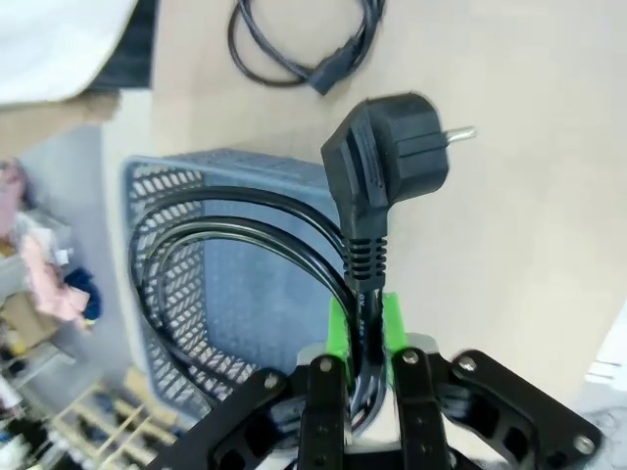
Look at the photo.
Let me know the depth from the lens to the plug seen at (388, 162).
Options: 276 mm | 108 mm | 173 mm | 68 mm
108 mm
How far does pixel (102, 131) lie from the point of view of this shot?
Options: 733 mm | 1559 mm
1559 mm
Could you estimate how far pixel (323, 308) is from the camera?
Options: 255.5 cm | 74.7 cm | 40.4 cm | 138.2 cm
40.4 cm
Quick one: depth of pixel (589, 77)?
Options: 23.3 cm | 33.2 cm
23.3 cm
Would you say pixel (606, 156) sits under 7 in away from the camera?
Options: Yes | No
No
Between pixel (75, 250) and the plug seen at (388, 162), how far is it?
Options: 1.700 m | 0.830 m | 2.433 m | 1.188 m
2.433 m
